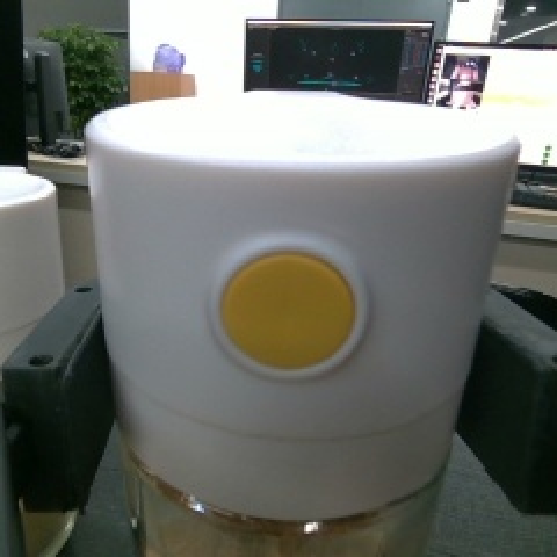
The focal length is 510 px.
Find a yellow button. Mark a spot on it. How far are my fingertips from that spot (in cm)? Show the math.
Where the fingertips would meet: at (270, 305), depth ≈ 11.2 cm
Yellow button: at (288, 298), depth ≈ 5.6 cm
Ahead = object depth - fingertip depth = 5.6 - 11.2 = -5.6 cm
Right of the fingertips ≈ -0.2 cm
Down from the fingertips ≈ -0.4 cm
Straight-line distance = sqrt(ahead^2 + right^2 + down^2) = sqrt((-5.6)^2 + (-0.2)^2 + (-0.4)^2) = 5.6 cm
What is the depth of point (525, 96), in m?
1.462
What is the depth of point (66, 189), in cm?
163.7
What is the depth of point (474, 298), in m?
0.065
